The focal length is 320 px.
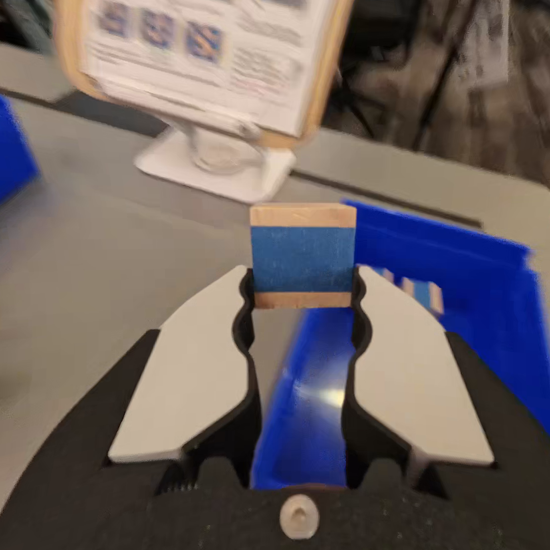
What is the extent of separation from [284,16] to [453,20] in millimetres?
4582

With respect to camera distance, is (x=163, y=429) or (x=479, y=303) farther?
(x=479, y=303)

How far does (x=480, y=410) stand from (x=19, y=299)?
461mm

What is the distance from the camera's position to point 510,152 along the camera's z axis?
201.5 centimetres

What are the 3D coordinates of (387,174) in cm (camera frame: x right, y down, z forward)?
(20.5, -17.7, 57.5)

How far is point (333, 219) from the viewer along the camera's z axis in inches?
4.58

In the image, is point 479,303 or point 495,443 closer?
point 495,443

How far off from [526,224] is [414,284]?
0.30 m

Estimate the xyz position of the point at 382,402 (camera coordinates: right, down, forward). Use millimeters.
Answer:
(24, 29, 68)

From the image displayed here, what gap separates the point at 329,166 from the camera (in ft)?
1.91

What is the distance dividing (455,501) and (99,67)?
53.7 centimetres

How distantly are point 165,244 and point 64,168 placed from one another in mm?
236

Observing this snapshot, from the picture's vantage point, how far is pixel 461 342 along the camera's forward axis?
8.4 centimetres

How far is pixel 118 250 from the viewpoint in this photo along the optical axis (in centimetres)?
43.8

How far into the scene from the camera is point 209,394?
2.89 inches

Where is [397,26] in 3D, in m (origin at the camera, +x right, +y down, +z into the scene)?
(0.607, -1.207, 1.606)

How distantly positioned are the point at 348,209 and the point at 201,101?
0.36 m

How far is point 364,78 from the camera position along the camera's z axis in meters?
2.57

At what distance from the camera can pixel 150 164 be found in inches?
21.68

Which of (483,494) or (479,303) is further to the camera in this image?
(479,303)

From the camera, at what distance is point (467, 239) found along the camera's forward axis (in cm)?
34.1
